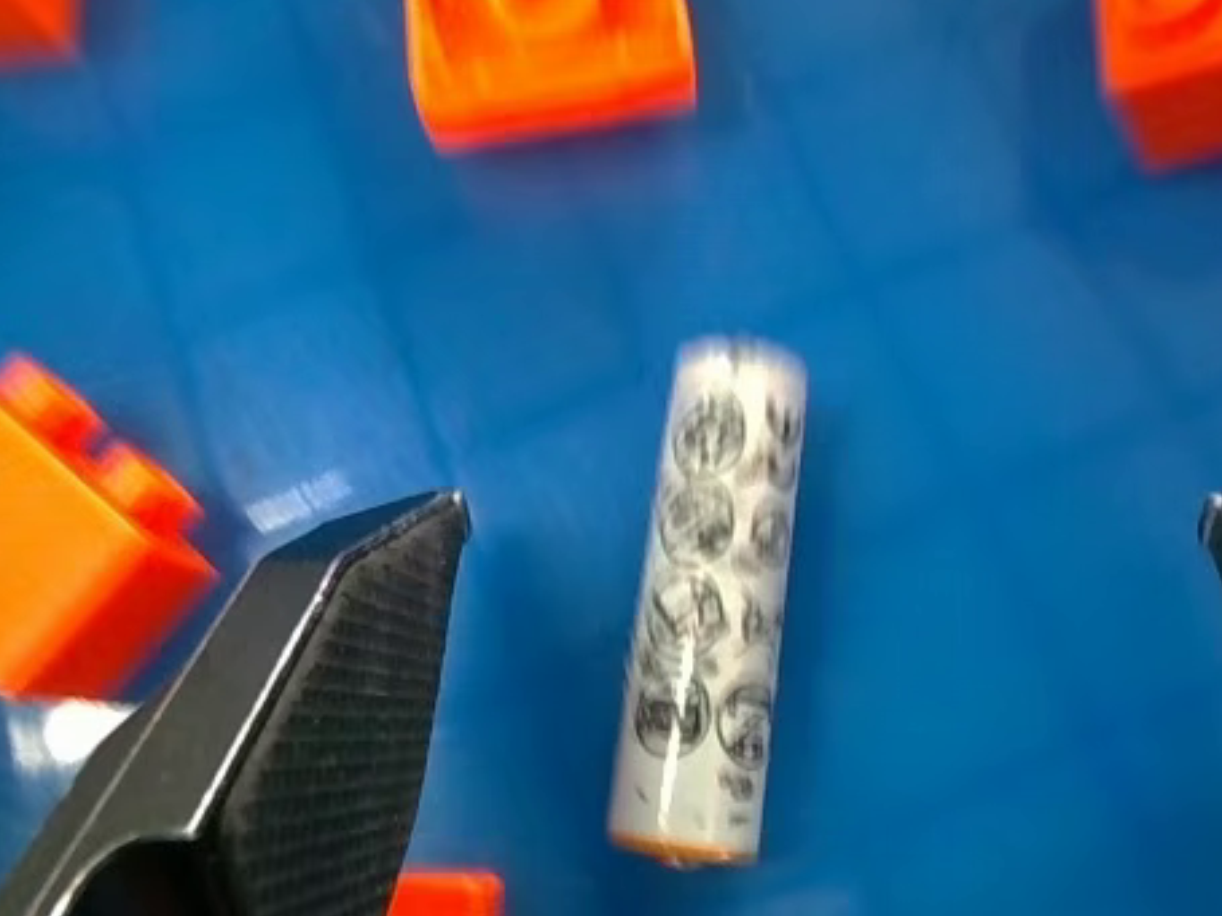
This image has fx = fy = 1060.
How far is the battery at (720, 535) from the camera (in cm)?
10.3
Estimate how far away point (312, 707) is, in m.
0.067
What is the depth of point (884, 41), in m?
0.136
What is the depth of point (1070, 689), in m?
0.111
